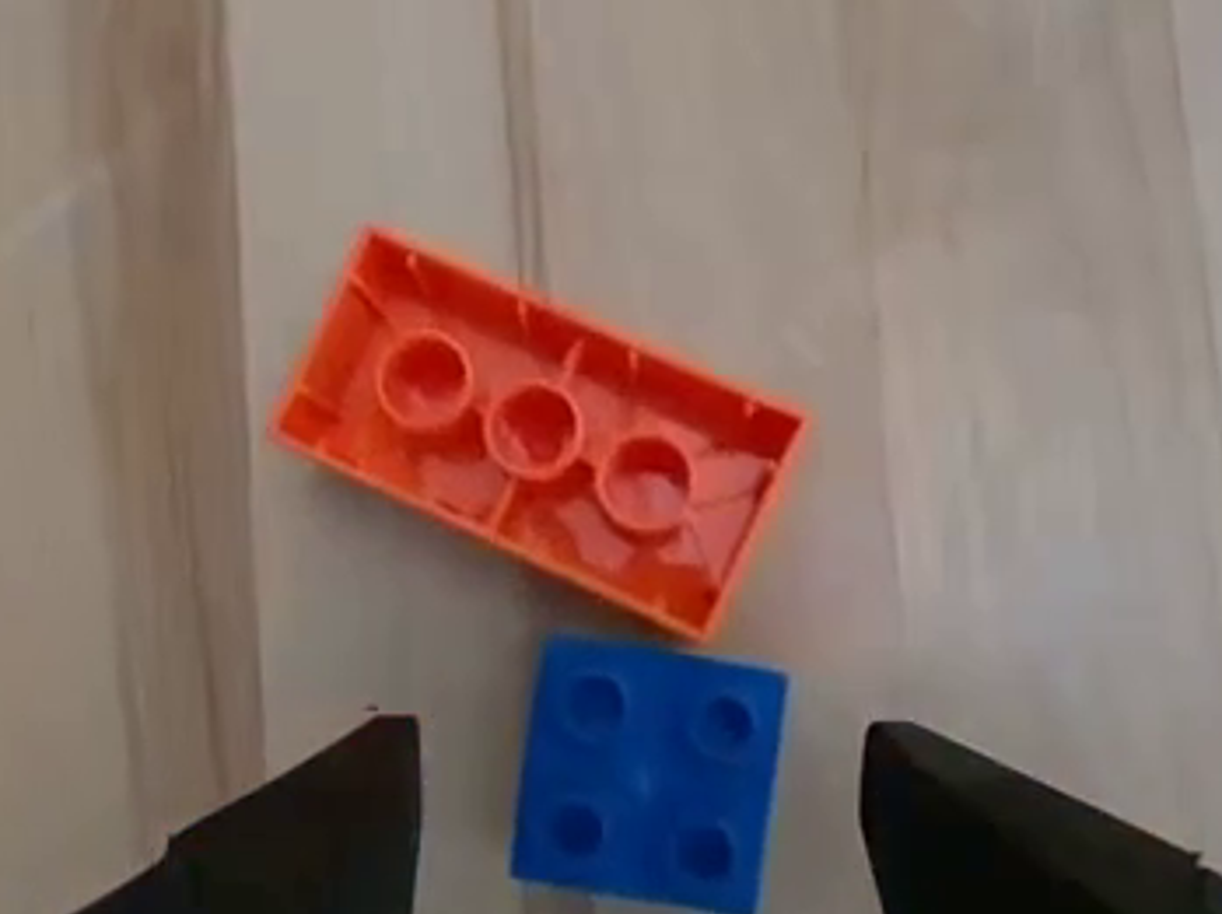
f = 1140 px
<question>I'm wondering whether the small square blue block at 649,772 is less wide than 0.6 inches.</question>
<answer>No.</answer>
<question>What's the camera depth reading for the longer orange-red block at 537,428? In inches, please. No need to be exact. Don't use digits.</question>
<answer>Six inches.</answer>
